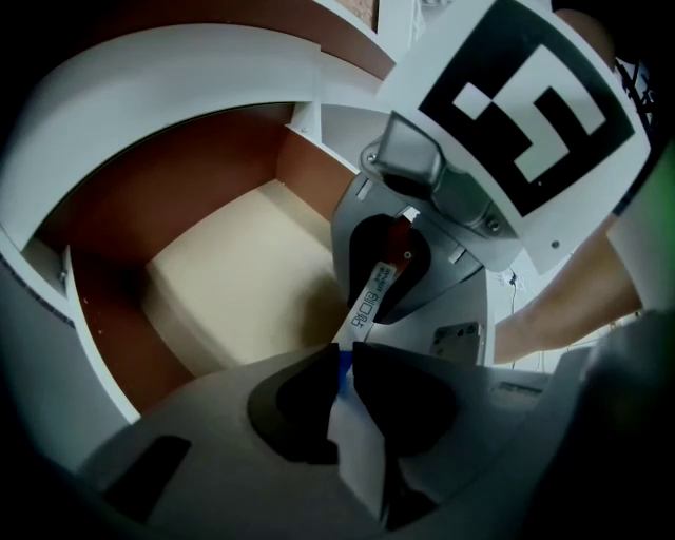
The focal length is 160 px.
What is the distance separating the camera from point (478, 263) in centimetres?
10.0

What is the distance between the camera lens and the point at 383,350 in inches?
2.71

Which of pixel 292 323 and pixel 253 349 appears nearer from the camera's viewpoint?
pixel 253 349

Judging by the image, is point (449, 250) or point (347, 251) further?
point (347, 251)

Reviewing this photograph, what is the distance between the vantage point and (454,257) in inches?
4.13

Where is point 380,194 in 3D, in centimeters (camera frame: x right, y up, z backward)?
(2.9, 5.5, -11.1)

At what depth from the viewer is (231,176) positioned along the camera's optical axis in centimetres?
17.4

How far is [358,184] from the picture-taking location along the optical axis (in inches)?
4.47

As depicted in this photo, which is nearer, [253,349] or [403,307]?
[403,307]

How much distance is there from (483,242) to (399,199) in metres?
0.070

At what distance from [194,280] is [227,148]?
0.533ft

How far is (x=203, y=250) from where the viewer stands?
0.165m

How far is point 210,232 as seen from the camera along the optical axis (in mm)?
176

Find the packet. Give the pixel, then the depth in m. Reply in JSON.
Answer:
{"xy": [363, 307], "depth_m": 0.137}

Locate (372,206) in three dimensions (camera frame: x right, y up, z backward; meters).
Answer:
(0.024, 0.047, -0.116)

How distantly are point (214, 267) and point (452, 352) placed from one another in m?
0.247

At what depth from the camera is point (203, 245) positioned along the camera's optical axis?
0.548ft

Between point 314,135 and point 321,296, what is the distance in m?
0.229
